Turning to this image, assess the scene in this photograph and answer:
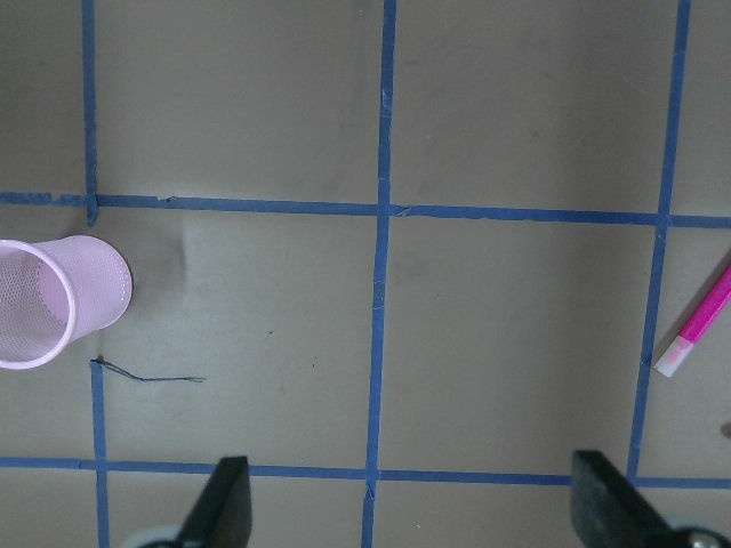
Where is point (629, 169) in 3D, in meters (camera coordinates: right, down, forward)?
(0.220, -0.088, 0.446)

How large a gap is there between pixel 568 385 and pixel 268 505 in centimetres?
29.2

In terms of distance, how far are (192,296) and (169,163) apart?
11.3 cm

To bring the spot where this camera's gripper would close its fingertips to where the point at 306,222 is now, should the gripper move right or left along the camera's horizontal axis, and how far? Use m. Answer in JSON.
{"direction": "left", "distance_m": 0.064}

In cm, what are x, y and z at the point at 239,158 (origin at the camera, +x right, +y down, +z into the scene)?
(-10.7, -9.7, 44.3)

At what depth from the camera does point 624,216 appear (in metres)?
0.45

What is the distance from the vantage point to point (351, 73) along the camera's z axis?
1.423 ft

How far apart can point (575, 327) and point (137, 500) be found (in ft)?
1.40

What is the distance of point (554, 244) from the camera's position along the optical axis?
454 mm

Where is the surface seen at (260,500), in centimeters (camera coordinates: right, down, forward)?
(-9.8, 20.8, 48.7)

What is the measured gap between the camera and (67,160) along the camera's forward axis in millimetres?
443

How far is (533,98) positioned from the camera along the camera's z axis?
0.44m

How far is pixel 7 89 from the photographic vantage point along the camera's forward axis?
17.13 inches

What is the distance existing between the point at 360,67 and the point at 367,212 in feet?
0.39

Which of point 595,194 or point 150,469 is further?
point 150,469

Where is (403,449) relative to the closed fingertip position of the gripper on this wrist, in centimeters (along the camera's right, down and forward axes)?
(2.1, 10.1, 32.0)

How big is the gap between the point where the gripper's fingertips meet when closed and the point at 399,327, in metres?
0.30

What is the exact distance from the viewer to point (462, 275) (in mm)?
458

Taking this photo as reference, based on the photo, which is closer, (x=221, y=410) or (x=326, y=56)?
(x=326, y=56)

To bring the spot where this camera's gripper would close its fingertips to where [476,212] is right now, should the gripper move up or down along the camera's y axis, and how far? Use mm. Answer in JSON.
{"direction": "up", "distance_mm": 109}

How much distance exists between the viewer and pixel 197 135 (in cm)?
44.0

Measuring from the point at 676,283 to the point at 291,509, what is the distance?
1.305ft

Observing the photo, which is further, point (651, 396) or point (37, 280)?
point (651, 396)

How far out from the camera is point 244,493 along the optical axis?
0.14 m

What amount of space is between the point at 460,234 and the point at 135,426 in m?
0.34
